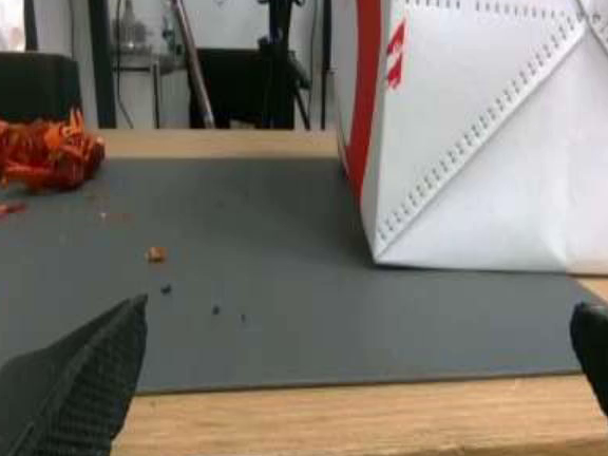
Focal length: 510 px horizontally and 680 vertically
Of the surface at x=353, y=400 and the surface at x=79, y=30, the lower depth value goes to the surface at x=353, y=400.
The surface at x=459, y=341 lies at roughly 18.1 cm from the camera.
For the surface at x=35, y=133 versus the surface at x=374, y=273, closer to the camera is the surface at x=374, y=273.
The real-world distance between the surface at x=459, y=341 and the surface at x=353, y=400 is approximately 5.4 cm.
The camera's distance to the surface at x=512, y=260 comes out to 24.1 cm.
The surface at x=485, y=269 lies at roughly 24.4 cm from the camera.
